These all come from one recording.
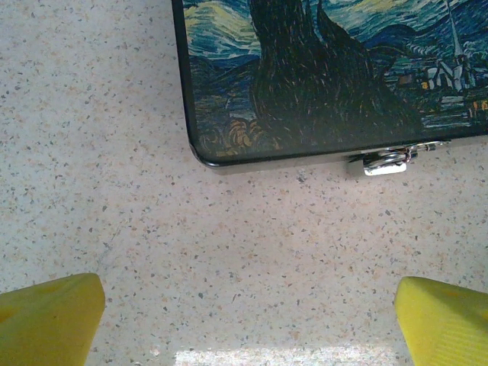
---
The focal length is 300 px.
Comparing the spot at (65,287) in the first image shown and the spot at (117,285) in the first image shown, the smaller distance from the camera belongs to the spot at (65,287) in the first image shown.
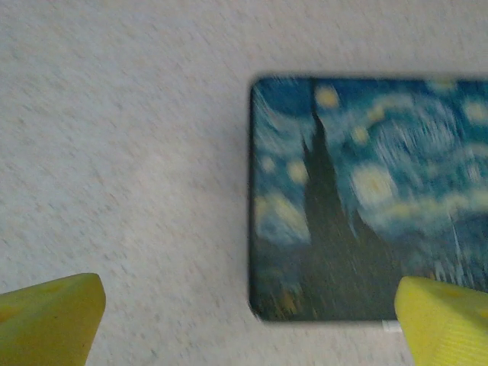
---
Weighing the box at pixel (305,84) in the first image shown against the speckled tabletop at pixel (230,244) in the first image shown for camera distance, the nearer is the box.
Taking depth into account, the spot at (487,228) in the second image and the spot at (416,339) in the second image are sixteen centimetres apart.
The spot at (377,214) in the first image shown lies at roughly twenty-three centimetres from the camera.
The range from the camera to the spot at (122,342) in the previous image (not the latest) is twenty-two centimetres.
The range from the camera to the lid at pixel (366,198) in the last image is twenty centimetres.
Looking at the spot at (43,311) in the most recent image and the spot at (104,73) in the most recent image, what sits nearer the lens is the spot at (43,311) in the most recent image.
